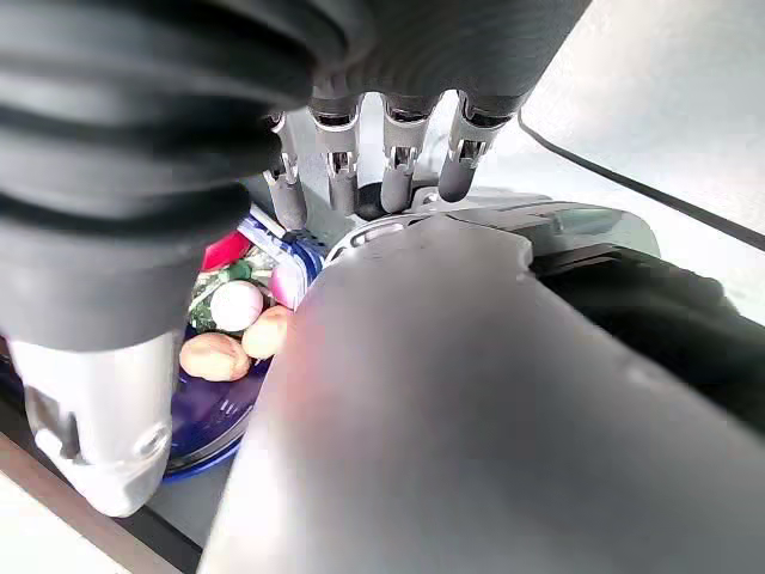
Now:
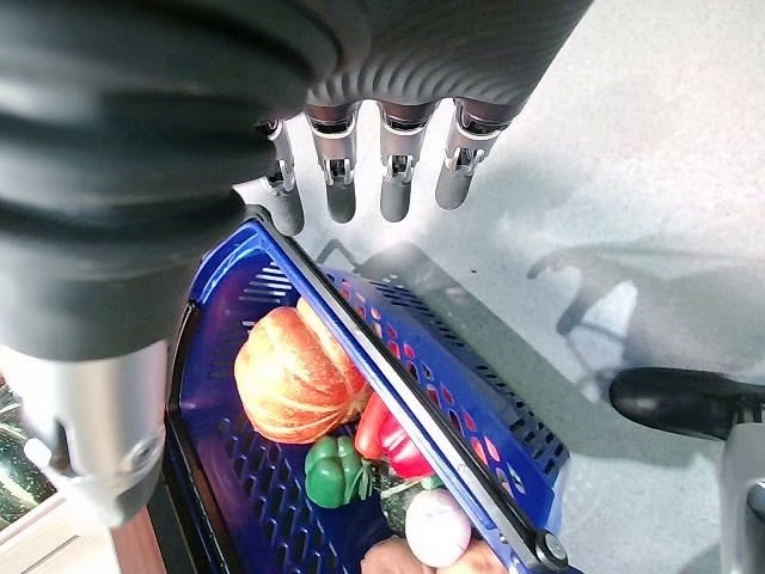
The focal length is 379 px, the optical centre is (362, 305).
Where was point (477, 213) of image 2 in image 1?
hidden
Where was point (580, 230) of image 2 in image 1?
hidden
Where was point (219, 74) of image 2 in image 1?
on the gripper
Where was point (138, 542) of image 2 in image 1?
hidden
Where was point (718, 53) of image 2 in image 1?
out of view
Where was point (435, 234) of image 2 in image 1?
hidden
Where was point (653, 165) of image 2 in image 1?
hidden
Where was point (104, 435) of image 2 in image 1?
on the gripper
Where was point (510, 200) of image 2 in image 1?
hidden
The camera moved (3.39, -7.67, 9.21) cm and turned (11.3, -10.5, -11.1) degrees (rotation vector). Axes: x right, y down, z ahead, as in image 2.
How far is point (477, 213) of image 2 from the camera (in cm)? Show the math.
Match in image 1: hidden, so can't triangulate
Depth ≈ 65.6 cm
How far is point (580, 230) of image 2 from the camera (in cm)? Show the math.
Match in image 1: hidden, so can't triangulate
Depth ≈ 56.5 cm
